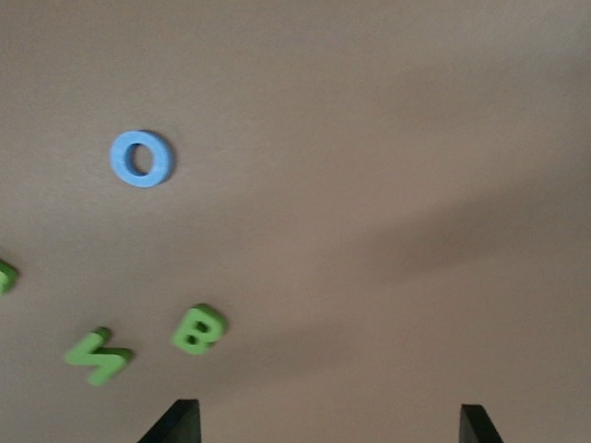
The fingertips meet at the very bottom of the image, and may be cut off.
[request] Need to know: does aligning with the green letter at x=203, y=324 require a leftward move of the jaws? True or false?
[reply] True.
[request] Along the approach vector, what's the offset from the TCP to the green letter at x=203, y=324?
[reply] 132 millimetres in the pointing direction.
